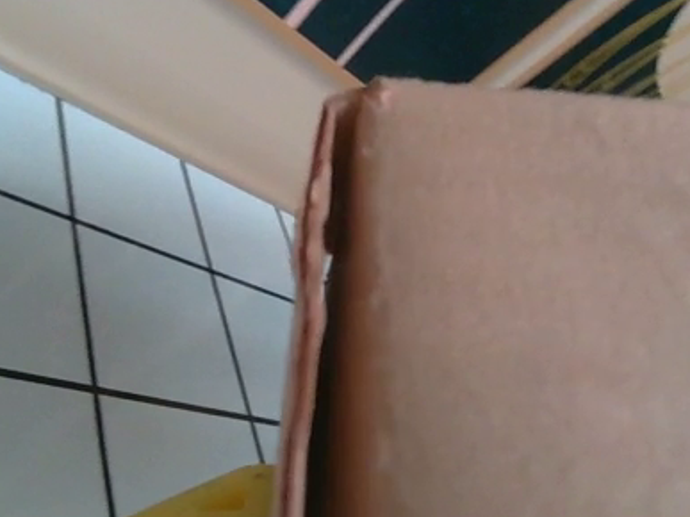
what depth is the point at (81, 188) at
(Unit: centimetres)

37.7 centimetres

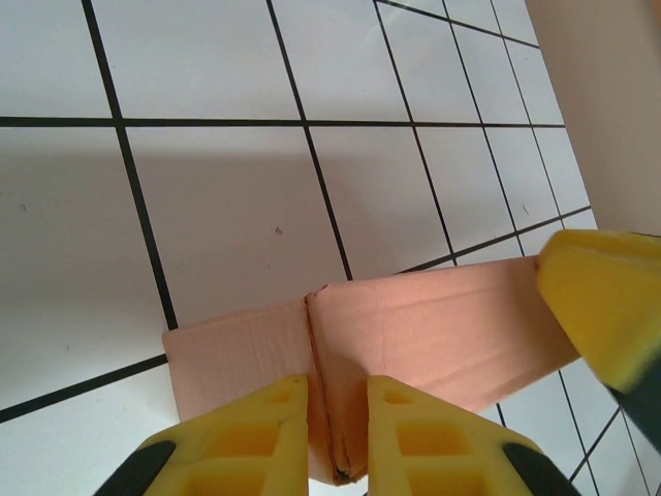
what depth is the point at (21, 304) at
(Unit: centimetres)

13.9 centimetres

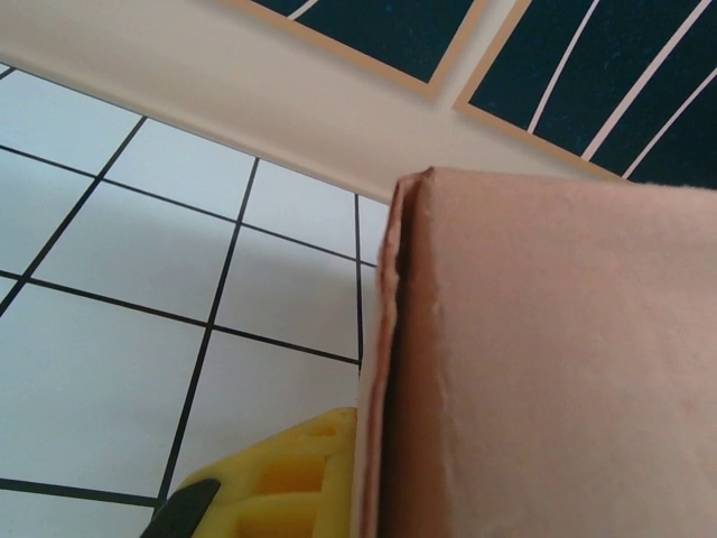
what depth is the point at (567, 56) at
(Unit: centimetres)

38.7 centimetres

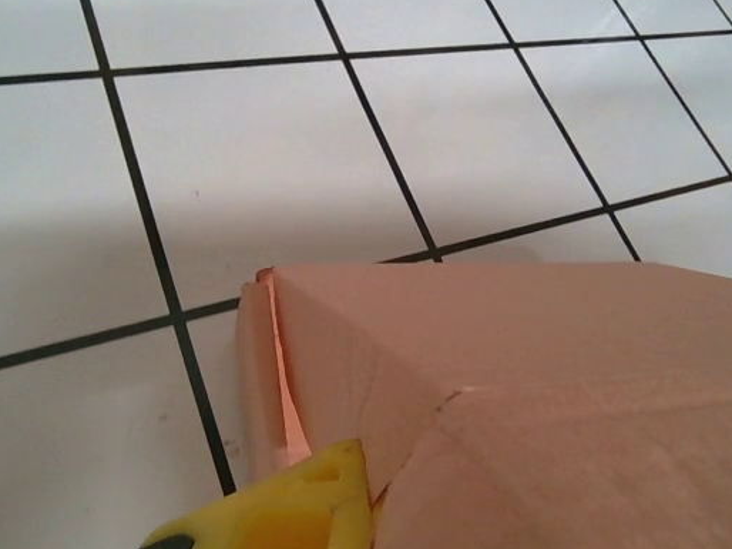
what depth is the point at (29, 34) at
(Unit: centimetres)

20.3 centimetres

